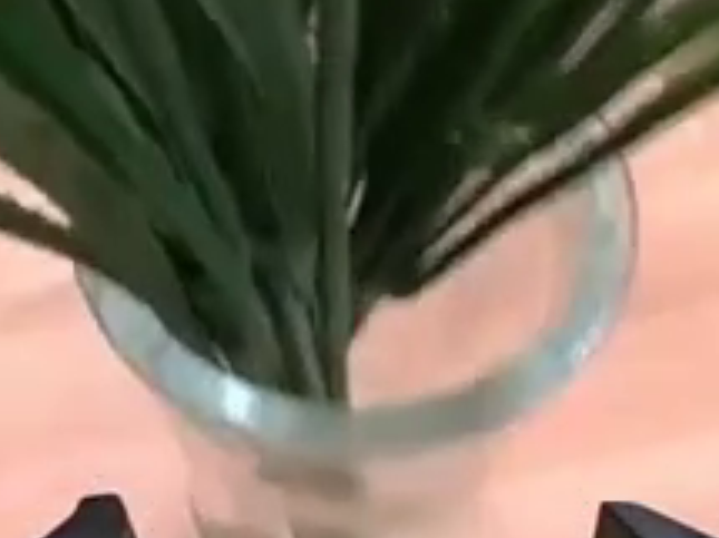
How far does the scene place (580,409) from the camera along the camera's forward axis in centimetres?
24.6

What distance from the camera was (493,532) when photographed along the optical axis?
0.748 feet

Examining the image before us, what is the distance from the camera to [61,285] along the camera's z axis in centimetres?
26.5

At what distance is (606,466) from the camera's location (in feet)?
0.779

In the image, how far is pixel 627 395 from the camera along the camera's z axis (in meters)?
0.248

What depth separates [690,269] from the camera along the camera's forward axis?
10.59 inches

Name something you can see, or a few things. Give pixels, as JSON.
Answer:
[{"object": "glass vase", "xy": [342, 476]}]

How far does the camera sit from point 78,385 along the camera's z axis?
24.7cm

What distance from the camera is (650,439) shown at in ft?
0.793
